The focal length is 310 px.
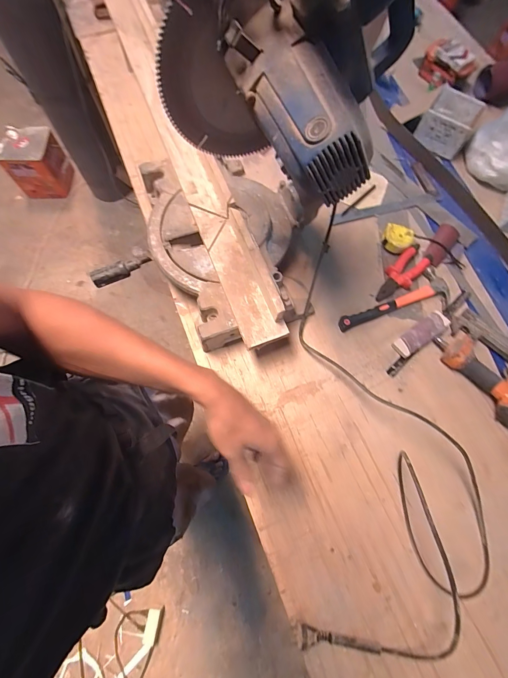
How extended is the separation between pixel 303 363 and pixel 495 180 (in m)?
0.693

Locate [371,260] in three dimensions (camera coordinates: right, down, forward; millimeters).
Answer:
(276, -185, 739)

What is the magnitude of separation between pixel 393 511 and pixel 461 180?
841 mm

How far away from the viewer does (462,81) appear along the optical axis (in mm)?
892

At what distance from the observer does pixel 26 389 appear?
26.6cm

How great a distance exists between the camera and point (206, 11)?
0.329m

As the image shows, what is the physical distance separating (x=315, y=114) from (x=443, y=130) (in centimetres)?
71.4

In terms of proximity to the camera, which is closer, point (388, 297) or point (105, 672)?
point (388, 297)

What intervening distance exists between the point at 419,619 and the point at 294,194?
0.796m

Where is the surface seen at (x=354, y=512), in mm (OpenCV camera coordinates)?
(183, 315, 570)

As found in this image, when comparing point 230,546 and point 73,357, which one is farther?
point 230,546

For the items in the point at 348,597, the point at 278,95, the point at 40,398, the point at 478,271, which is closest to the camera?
the point at 40,398

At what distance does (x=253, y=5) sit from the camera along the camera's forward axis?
0.335m

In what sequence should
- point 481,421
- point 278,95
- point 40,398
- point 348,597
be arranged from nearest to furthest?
point 40,398, point 278,95, point 348,597, point 481,421

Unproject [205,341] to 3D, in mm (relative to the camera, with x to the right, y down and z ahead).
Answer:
(-93, 5, 598)

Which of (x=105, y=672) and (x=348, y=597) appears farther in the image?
(x=105, y=672)

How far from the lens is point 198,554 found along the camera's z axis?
3.849 ft

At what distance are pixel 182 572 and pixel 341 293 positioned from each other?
1160 mm

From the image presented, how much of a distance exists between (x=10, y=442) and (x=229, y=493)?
1131mm

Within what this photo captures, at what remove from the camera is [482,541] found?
558 millimetres

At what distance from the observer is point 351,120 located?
11.79 inches

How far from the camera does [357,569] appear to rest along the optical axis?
0.537 m

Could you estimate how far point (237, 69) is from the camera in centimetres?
35.6
